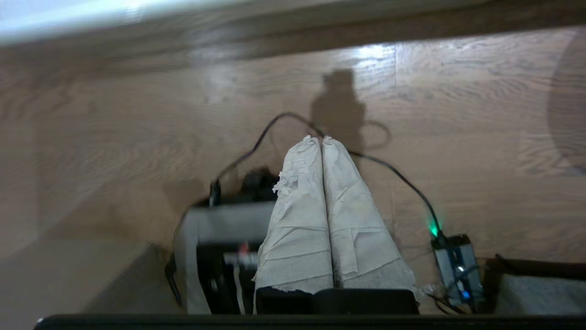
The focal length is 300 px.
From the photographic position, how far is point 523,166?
750mm

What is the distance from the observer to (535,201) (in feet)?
2.541

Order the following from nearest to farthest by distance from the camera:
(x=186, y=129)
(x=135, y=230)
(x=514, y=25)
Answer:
(x=514, y=25) → (x=186, y=129) → (x=135, y=230)

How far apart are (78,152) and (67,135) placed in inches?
2.59

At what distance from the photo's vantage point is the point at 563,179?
742 mm

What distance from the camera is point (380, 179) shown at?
0.843m

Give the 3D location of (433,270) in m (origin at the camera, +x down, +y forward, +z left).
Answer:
(0.319, 0.900, -0.429)

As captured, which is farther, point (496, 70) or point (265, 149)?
point (265, 149)

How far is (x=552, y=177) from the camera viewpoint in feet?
2.447

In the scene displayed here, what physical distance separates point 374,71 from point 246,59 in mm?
341

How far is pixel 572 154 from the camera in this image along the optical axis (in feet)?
2.362

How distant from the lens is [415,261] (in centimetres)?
90.9

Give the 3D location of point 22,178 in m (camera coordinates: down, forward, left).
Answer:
(0.047, 1.163, 1.070)

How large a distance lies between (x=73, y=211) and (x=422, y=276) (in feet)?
4.307

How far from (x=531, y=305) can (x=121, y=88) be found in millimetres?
1253

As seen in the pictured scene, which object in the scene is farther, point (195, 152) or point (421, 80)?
point (195, 152)

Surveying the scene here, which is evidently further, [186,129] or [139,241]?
[139,241]

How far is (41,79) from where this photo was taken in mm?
977

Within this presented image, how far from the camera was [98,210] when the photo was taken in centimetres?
113.7

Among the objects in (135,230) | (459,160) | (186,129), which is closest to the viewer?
(459,160)

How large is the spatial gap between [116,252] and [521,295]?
128.0 cm

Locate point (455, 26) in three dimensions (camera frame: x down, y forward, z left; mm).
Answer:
(-318, 671, -370)

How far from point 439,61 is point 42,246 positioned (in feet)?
5.246
